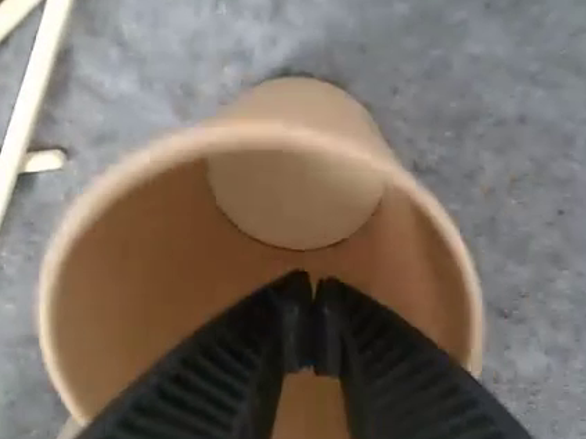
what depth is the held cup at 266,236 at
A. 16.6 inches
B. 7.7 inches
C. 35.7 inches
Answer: B. 7.7 inches
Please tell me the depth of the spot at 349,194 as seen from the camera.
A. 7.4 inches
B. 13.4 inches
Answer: A. 7.4 inches
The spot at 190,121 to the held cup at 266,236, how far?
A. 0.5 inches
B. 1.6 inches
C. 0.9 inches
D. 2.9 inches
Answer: B. 1.6 inches
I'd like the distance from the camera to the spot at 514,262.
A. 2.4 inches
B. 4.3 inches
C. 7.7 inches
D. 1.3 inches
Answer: C. 7.7 inches
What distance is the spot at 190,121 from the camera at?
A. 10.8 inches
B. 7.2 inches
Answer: B. 7.2 inches
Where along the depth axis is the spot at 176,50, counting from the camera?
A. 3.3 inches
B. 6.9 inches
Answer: B. 6.9 inches
